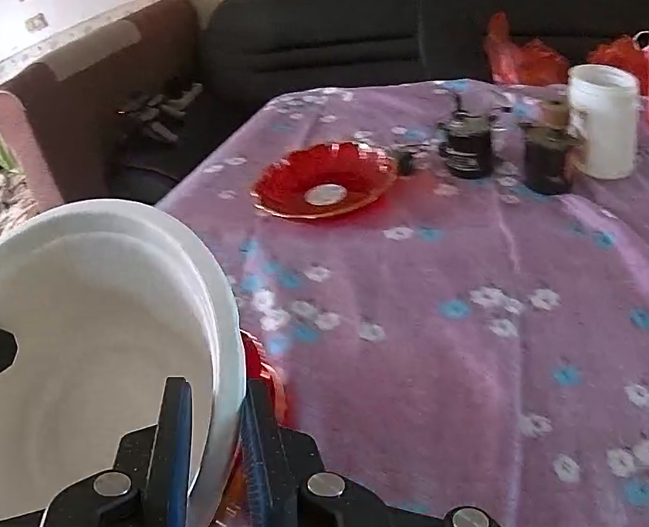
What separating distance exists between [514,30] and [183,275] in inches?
58.69

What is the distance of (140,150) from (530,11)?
1347mm

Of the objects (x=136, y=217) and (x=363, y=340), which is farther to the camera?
(x=363, y=340)

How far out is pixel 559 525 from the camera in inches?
8.76

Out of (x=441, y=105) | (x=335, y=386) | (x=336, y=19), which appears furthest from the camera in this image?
(x=336, y=19)

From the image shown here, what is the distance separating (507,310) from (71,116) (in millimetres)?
1374

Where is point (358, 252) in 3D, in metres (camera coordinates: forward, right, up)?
(0.445, 0.032, 0.010)

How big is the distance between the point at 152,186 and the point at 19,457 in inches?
54.03

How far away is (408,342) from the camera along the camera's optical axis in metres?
0.355

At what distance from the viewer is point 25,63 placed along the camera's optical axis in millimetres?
2215

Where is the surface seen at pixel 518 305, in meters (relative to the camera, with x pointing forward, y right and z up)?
(0.361, 0.159, -0.032)

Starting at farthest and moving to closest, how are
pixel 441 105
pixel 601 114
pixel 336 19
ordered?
pixel 336 19 > pixel 441 105 > pixel 601 114

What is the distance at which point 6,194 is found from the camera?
1.833 metres

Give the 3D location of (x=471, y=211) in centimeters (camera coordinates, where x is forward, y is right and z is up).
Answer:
(46.3, 15.0, 5.1)

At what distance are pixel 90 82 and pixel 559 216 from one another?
4.611ft

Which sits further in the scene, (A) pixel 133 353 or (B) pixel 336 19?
(B) pixel 336 19

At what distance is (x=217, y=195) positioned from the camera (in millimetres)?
579

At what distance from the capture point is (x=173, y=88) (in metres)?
1.651

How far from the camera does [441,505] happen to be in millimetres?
251

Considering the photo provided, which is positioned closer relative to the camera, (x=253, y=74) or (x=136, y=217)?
(x=136, y=217)

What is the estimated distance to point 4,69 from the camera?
2279mm

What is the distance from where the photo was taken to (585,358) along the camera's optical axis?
309 millimetres
